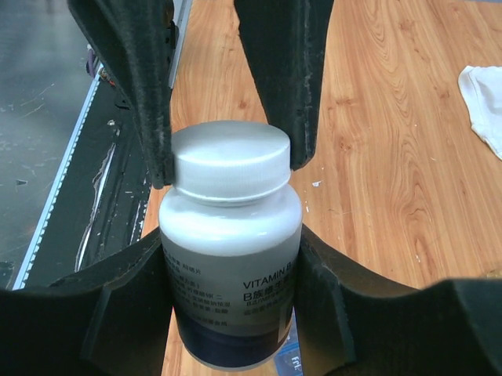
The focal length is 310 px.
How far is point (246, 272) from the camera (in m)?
0.092
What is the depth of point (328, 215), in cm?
40.7
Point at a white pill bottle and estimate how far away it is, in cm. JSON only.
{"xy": [230, 211], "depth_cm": 8.8}
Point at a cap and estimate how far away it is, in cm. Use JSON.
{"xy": [229, 160], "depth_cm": 8.2}
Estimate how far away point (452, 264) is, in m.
0.385
